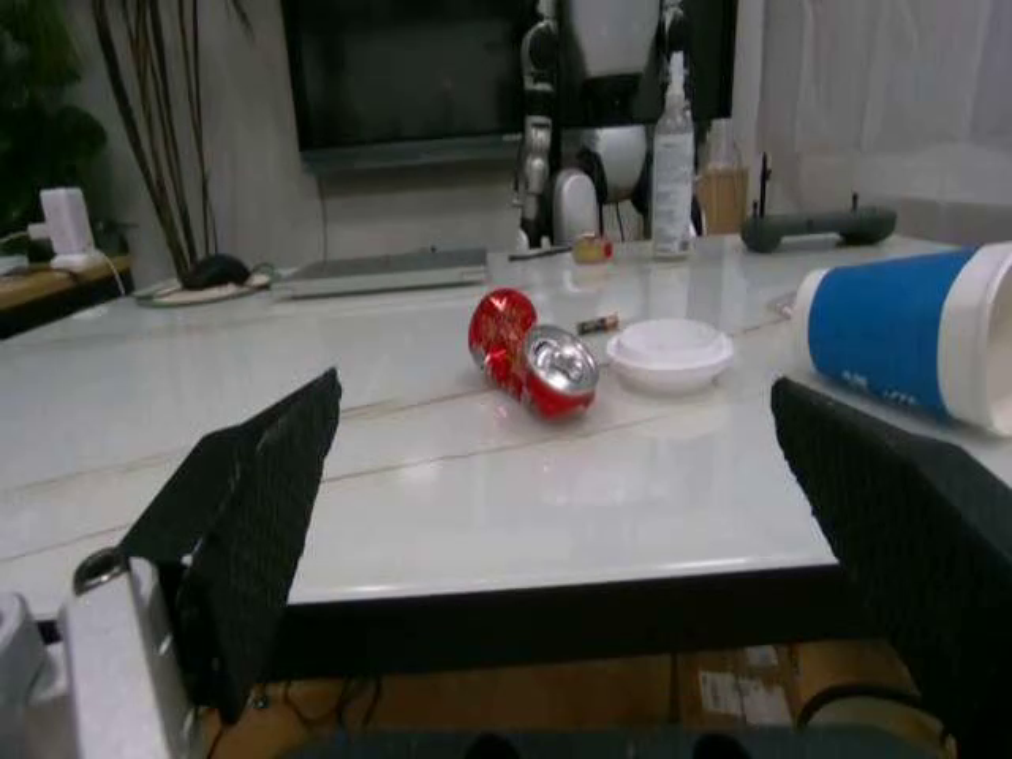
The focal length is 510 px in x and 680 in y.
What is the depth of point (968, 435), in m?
0.290
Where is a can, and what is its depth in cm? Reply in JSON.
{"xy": [560, 367], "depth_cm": 33.4}
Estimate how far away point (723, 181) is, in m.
2.152
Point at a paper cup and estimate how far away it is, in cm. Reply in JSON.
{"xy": [911, 331], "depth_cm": 28.8}
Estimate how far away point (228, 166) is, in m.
2.400
